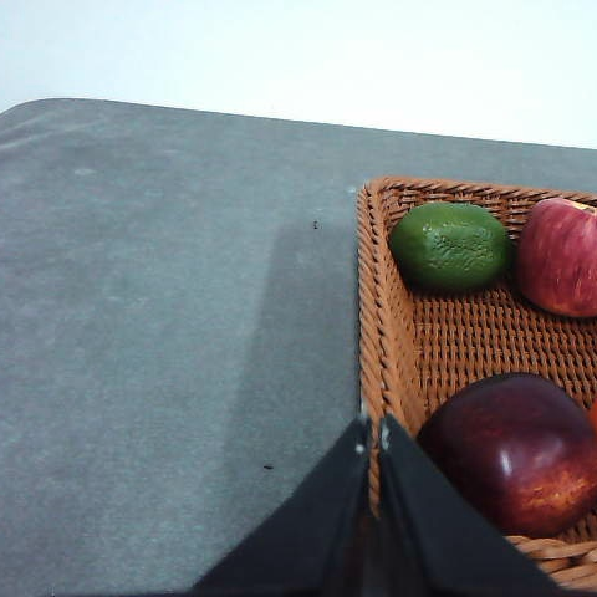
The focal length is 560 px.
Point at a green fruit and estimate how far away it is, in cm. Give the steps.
Pixel: (452, 245)
Edges: (450, 203), (450, 292)
Apparent size = 292 - 203 = 89 px
Physical size ≈ 5.7 cm
Depth = focal length · physical size / apparent size = 560 · 5.7 / 89 = 35.9 cm
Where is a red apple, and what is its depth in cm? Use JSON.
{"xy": [576, 255], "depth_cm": 32.8}
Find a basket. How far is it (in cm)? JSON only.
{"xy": [372, 287], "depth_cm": 27.1}
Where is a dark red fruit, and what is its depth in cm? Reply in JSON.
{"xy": [513, 449], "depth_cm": 19.1}
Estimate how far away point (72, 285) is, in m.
0.358
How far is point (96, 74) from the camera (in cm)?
66.8
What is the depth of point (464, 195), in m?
0.401
